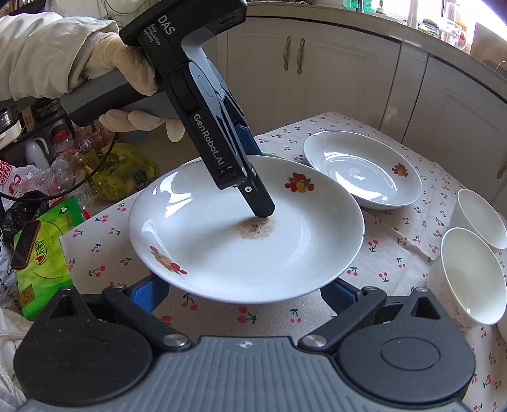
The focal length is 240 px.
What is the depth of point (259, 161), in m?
0.215
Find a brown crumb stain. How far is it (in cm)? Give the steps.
Position in the image: (256, 228)
Edge pixels: (237, 228), (272, 229)
Apparent span = sqrt((272 - 237)^2 + (229 - 228)^2) = 35 px
Physical span: about 2.7 cm
Distance = focal length * physical span / apparent span = 240 * 2.7 / 35 = 18.5 cm
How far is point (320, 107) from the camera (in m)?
0.765
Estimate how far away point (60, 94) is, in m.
0.151
